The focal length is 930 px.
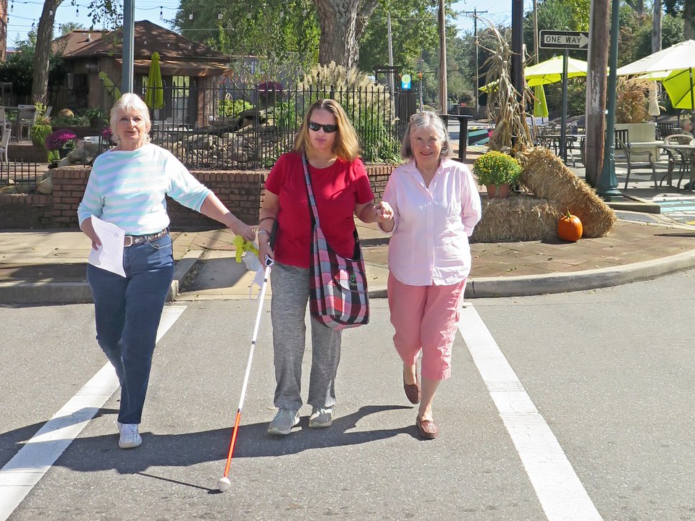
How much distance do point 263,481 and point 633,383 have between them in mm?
2779

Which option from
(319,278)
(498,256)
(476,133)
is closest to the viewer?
(319,278)

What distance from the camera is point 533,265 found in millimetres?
9687

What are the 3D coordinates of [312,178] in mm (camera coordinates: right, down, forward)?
(-186, -435, 4914)

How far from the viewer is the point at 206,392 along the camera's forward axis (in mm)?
5852

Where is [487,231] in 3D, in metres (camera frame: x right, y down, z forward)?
(1.68, -0.34, 11.16)

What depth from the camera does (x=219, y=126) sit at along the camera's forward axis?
14.8 meters

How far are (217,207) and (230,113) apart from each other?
1241 centimetres

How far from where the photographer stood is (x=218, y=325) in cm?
772

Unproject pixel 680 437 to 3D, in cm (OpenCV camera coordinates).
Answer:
(179, 95, 498)

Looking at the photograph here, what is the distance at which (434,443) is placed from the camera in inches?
194

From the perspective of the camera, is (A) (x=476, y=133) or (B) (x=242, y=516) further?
(A) (x=476, y=133)

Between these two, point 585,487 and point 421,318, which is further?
point 421,318

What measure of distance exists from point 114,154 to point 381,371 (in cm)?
249

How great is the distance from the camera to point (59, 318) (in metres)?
8.02

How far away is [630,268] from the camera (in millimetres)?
9499

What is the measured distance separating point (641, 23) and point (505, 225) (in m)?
56.7

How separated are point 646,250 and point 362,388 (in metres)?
5.69

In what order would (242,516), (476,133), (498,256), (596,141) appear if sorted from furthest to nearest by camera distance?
(476,133) > (596,141) > (498,256) > (242,516)

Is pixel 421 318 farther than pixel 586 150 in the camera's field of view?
No

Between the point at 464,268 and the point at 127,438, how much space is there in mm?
2010

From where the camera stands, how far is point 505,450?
15.7ft

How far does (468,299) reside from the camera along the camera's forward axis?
8.80 meters
